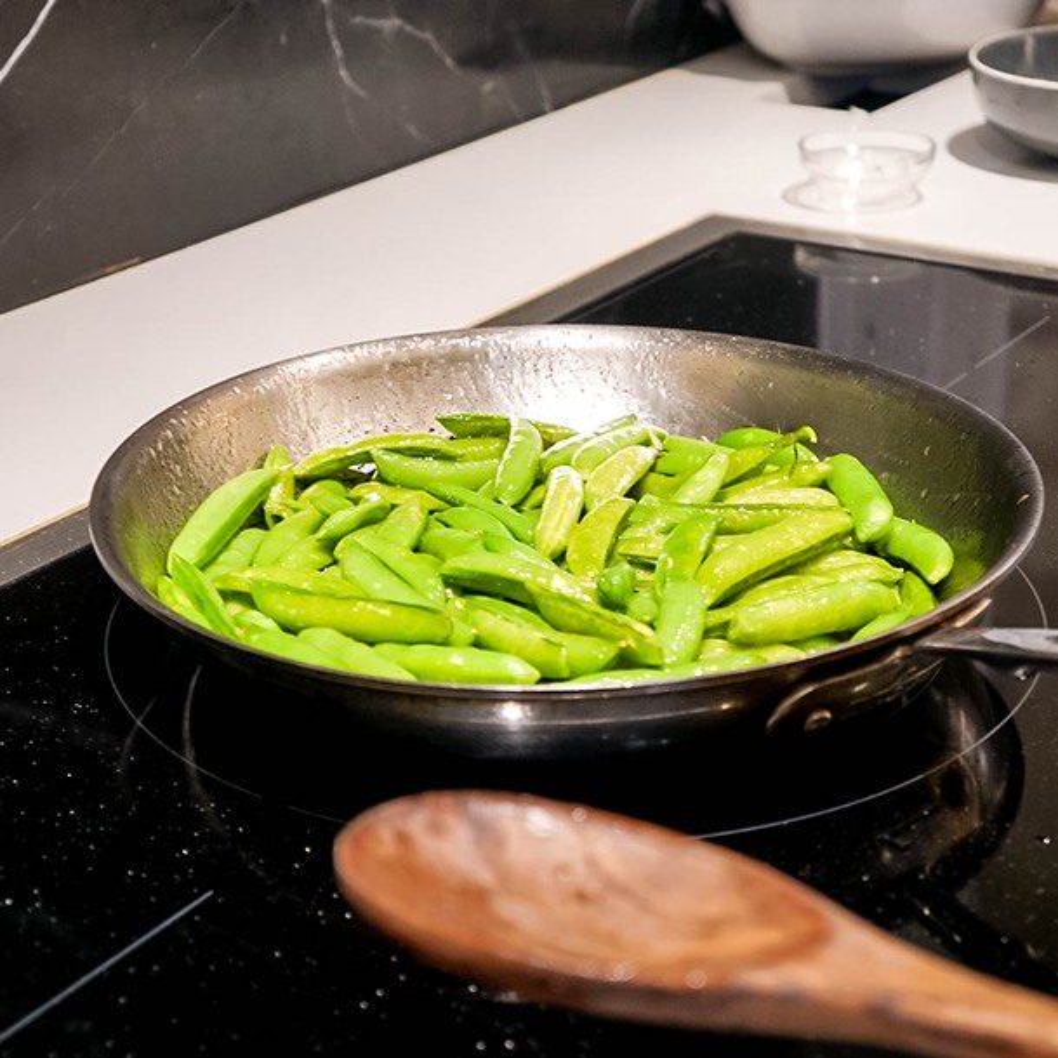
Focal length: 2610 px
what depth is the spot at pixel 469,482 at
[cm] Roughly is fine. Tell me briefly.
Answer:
Depth: 88 cm.
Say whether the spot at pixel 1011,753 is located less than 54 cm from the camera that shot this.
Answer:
No
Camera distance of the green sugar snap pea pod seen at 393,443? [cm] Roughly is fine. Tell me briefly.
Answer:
Somewhere near 88 cm.
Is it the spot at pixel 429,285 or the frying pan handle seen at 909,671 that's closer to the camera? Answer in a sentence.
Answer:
The frying pan handle seen at 909,671 is closer.
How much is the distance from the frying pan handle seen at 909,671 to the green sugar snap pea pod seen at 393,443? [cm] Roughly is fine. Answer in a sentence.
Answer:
I get 23 cm.
